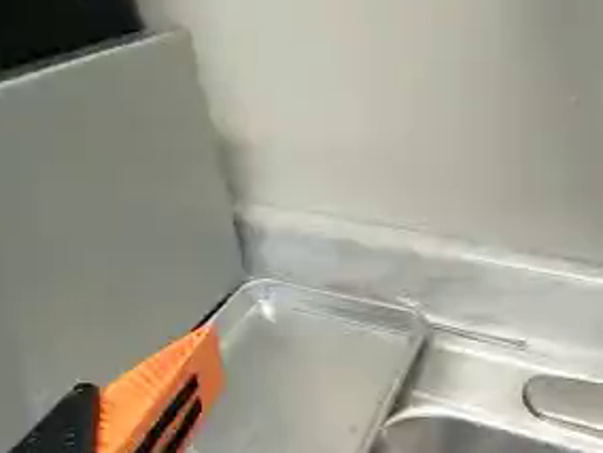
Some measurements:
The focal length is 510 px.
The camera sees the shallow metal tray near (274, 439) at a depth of 48.6 cm.
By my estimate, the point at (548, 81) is 41.9 cm from the camera.
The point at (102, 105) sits 44.1 cm from the camera.
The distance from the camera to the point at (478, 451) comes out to 47.0 cm.
